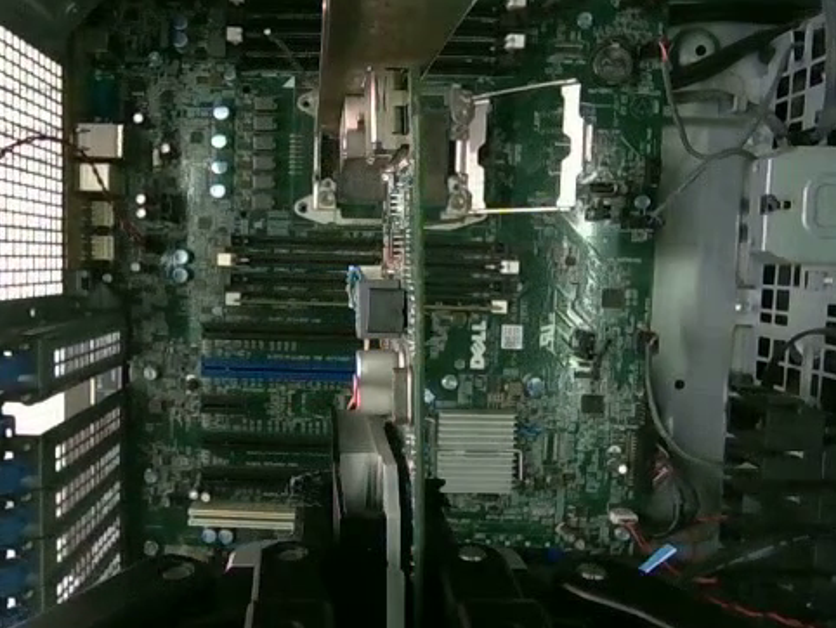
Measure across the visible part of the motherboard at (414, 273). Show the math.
True size ≈ 30.1 cm
Edges: (92, 273), (651, 273)
Size in the image = 651 − 92 = 559 px
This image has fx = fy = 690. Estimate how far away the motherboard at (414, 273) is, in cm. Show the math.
Distance = focal length × true size ÷ size in the image = 690 × 30.1 ÷ 559 = 37.2 cm
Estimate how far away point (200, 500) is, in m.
0.379
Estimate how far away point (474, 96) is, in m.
0.359
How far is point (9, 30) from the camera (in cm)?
27.9
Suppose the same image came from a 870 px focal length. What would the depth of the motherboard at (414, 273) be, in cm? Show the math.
Distance = focal length × true size ÷ size in the image = 870 × 30.1 ÷ 559 = 46.8 cm
